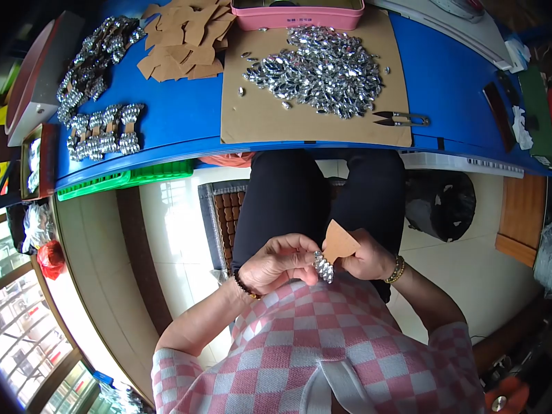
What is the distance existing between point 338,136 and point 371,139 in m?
0.050

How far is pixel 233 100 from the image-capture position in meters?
0.277

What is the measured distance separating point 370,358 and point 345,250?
0.129 m

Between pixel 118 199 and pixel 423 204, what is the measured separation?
1527mm

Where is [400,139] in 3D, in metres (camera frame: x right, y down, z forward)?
(0.186, -0.104, 0.270)

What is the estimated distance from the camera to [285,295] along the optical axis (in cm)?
30.6

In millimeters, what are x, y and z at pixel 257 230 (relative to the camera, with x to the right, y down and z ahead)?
(-38, 49, 431)

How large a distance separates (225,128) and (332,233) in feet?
0.672

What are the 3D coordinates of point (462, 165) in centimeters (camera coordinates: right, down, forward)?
(48.0, -11.5, 38.3)

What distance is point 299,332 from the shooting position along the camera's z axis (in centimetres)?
19.2

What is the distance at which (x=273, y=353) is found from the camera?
0.543 ft

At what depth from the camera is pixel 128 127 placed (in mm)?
277

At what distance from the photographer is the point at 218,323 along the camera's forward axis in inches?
10.82

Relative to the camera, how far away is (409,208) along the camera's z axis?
77.3 centimetres

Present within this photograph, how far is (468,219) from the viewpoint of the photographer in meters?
0.646

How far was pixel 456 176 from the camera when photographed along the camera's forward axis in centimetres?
67.0

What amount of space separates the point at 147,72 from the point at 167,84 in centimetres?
5.9

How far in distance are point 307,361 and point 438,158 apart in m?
0.644
